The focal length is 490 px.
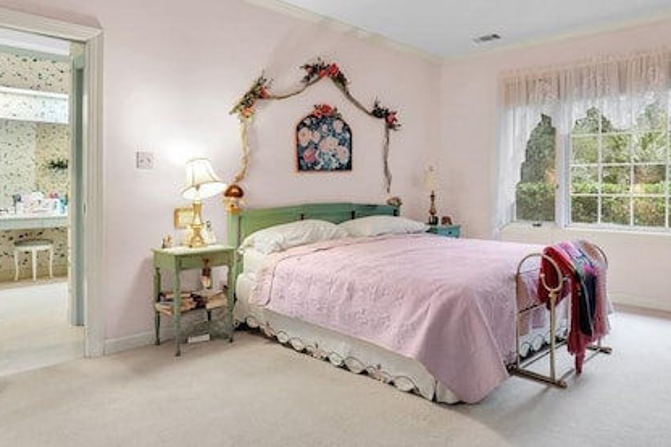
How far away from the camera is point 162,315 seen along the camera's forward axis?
390 centimetres

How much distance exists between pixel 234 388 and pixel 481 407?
4.60 feet

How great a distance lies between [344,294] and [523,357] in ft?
4.11

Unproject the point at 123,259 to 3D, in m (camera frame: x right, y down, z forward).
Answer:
(-1.48, 0.24, 3.71)

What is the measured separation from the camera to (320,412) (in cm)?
264

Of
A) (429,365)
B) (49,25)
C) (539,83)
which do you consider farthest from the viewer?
(539,83)

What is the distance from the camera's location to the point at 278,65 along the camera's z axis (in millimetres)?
4420

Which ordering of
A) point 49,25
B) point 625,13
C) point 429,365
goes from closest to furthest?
point 429,365 < point 49,25 < point 625,13

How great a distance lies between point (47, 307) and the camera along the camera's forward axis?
16.5 feet

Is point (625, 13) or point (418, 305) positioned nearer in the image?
point (418, 305)

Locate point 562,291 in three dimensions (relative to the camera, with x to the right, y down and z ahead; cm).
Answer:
(145, 43, 300)

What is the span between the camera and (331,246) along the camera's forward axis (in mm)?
4008

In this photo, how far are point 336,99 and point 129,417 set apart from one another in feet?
10.9

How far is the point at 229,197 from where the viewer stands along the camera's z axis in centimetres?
414

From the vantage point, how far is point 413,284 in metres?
2.78

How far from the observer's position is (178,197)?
394 cm

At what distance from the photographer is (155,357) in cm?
357

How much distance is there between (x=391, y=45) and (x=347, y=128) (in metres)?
1.17

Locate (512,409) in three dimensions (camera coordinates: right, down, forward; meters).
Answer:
(0.94, 0.97, 2.56)

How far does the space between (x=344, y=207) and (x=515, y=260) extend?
211cm

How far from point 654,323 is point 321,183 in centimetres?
323

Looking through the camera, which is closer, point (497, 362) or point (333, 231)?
point (497, 362)

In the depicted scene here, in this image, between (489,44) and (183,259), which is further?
(489,44)
